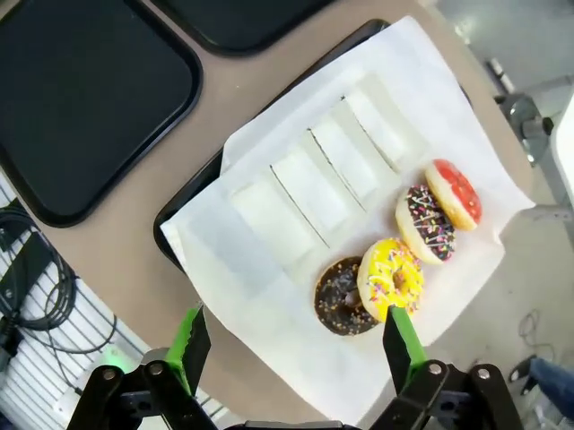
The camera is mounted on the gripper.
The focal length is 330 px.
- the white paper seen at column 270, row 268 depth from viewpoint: 30.3 centimetres.
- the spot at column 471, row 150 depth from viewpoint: 31.4 centimetres.
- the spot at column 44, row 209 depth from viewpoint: 25.5 centimetres.
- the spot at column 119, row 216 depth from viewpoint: 28.1 centimetres.
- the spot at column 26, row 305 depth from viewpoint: 40.5 centimetres.
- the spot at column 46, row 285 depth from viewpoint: 41.9 centimetres.
